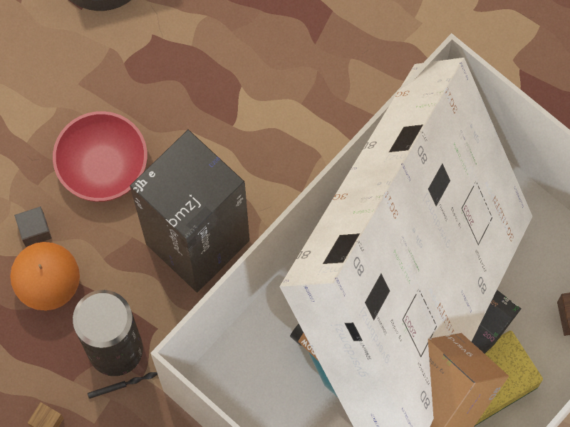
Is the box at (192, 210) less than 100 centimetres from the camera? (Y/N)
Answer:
N
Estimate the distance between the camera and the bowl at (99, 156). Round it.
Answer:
Roughly 187 centimetres
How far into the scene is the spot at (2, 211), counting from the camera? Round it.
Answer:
Roughly 186 centimetres
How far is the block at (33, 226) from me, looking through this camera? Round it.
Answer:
Roughly 183 centimetres
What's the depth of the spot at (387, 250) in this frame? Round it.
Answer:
Roughly 158 centimetres
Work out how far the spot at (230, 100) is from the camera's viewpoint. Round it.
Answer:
Roughly 189 centimetres
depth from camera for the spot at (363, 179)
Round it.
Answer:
Roughly 161 centimetres
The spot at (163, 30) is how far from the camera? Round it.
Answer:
Roughly 191 centimetres
